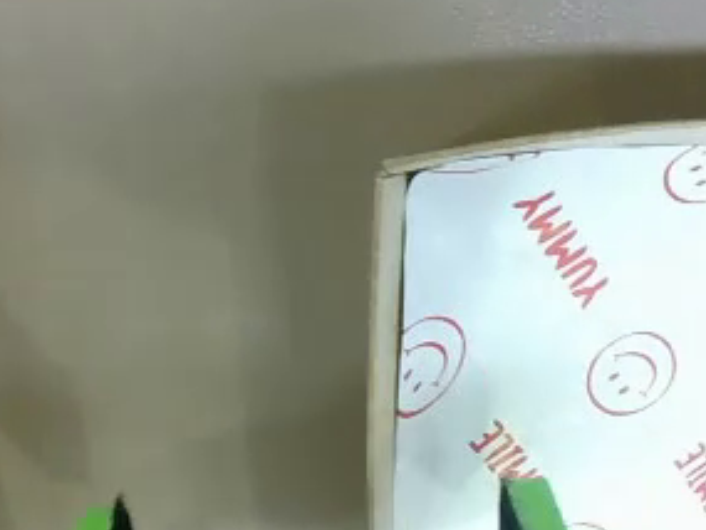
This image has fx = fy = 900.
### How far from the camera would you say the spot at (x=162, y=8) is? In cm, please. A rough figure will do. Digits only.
13

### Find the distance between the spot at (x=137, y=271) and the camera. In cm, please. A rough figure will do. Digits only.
14

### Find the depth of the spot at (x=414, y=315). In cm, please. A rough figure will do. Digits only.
15

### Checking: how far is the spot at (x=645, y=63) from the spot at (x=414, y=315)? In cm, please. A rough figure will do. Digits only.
6

